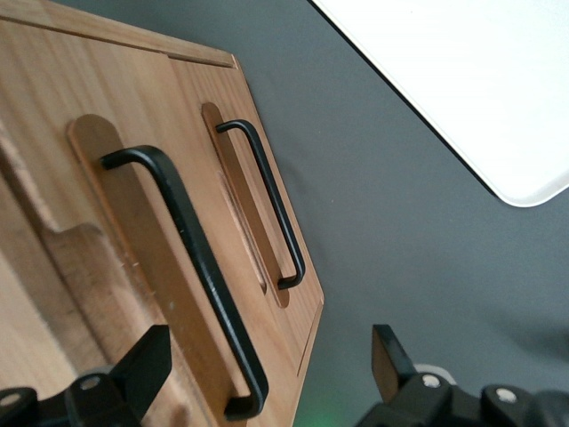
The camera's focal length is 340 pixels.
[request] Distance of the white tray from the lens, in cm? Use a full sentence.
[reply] In this image, the depth of the white tray is roughly 35.1 cm.
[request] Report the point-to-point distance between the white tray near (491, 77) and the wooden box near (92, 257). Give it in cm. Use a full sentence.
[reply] Going straight from the white tray near (491, 77) to the wooden box near (92, 257) covers 39.2 cm.
